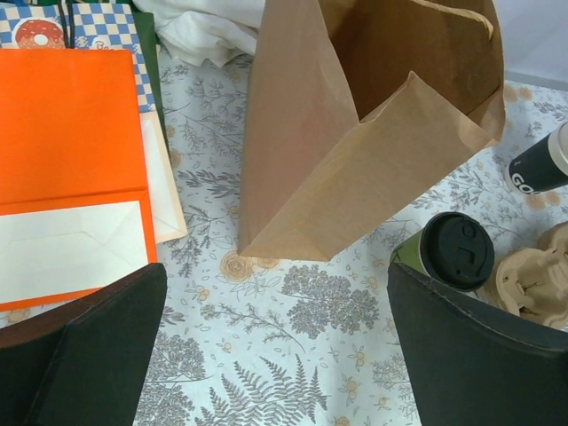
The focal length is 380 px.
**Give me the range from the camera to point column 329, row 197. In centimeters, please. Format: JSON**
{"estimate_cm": 31.6}

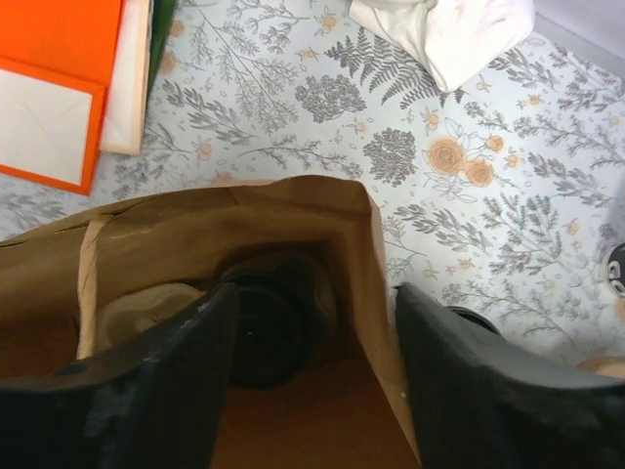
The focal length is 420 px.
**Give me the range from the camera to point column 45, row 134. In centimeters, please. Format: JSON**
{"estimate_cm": 41.4}

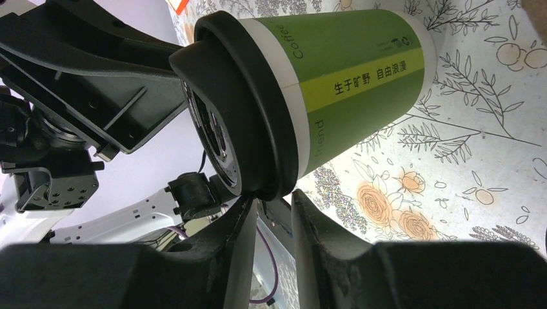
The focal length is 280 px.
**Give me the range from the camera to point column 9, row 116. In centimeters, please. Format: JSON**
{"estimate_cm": 22.0}

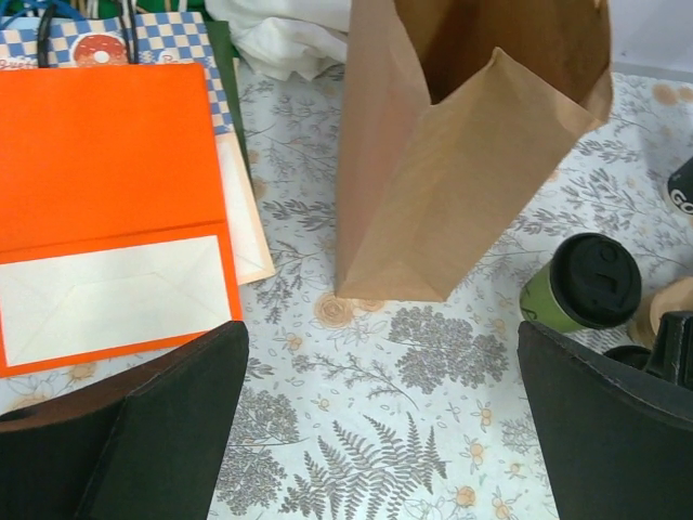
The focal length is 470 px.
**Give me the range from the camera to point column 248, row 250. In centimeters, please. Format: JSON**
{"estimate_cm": 47.7}

